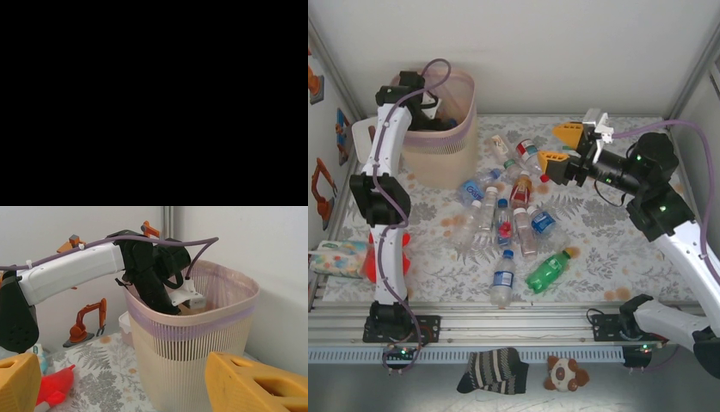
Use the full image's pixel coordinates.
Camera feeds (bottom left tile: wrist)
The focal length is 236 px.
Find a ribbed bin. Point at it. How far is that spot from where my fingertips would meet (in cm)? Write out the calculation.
Where the fingertips would meet: at (122, 364), depth: about 9.4 cm
Ribbed bin: at (193, 345), depth: about 41.7 cm
Forward = object depth - fingertip depth = 41.7 - 9.4 = 32.3 cm
Right of the fingertips: about 12.6 cm
Down from the fingertips: about 8.4 cm
Straight-line distance = sqrt(forward^2 + right^2 + down^2) = sqrt(32.3^2 + 12.6^2 + 8.4^2) = 35.7 cm
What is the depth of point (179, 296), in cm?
49.6
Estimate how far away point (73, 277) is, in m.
0.404
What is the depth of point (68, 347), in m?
0.884
